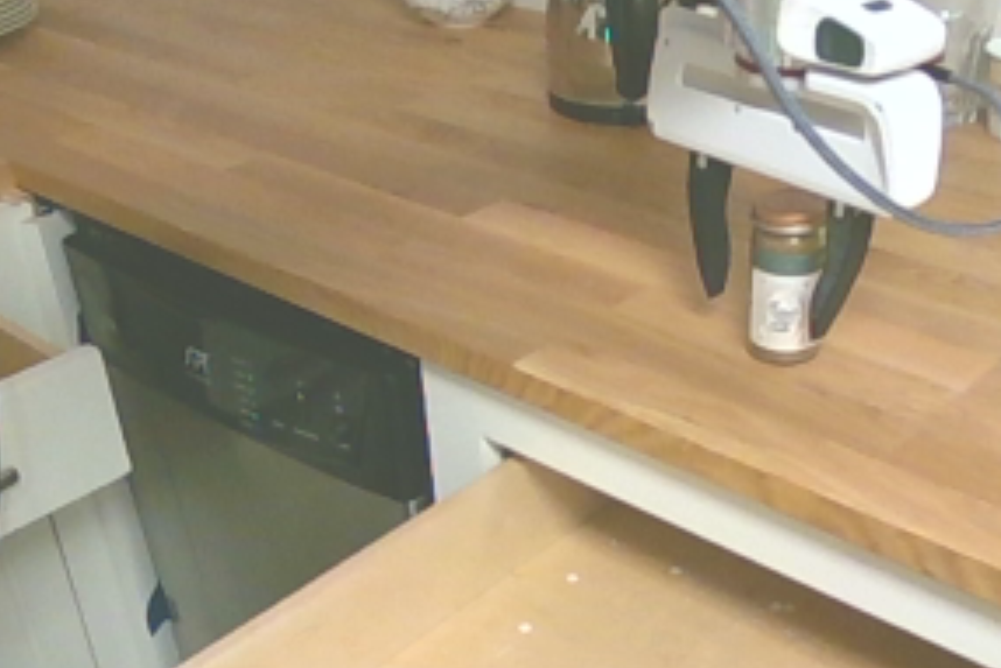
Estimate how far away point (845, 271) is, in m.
0.816
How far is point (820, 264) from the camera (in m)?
0.816
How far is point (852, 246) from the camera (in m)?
0.806
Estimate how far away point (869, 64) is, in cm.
71.6
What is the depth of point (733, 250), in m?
0.889
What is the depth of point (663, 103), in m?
0.854
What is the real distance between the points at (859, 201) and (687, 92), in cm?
13.3
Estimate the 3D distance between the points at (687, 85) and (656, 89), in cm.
2.7
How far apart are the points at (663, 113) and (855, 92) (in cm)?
15.8
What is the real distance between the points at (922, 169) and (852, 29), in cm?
8.7
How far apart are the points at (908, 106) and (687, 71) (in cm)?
16.0
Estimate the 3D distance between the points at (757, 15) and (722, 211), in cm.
15.1
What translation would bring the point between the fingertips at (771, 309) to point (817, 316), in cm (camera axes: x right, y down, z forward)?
2.3, 0.8, -4.2
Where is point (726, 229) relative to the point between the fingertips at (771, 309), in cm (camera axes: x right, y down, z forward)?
-2.9, -5.2, 0.1
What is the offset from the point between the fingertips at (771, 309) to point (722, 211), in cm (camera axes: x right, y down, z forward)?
-3.2, -6.1, -0.9
